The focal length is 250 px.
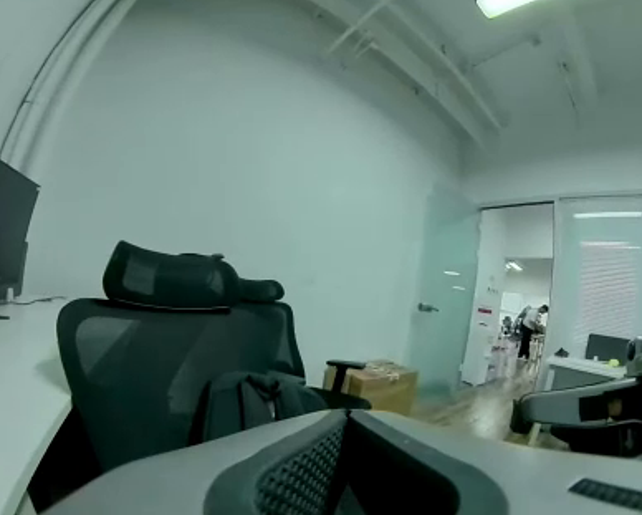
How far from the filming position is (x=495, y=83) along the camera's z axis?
2515mm

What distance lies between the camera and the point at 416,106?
2885mm

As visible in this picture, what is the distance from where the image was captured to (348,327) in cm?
209.3

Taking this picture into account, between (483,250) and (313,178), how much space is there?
2.770 meters

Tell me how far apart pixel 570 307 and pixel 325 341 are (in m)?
2.564

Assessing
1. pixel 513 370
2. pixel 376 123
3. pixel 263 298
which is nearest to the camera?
pixel 263 298

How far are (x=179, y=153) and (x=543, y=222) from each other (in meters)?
3.599

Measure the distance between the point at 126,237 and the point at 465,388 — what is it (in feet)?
13.408

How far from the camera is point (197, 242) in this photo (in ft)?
4.838

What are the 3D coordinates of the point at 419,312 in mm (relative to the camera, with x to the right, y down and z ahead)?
(1079, 588, 2555)

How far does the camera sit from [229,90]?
1.610 m

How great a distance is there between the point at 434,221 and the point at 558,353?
201.7cm

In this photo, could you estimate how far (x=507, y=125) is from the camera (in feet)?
9.349

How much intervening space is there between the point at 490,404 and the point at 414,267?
2.036 m

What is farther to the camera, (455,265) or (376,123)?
(455,265)

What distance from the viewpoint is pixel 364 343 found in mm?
2173

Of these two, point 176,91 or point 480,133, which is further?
point 480,133

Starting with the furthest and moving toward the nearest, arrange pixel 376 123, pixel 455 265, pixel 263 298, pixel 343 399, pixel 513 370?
pixel 513 370 > pixel 455 265 > pixel 376 123 > pixel 263 298 > pixel 343 399

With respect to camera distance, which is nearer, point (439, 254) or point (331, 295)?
point (331, 295)

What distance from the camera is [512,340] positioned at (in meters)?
3.781

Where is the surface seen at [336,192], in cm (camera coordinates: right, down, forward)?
(12.8, -55.1, 211.6)

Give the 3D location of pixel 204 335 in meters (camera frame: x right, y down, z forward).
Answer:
(-0.318, 0.202, 0.625)

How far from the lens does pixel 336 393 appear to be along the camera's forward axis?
4.543 feet
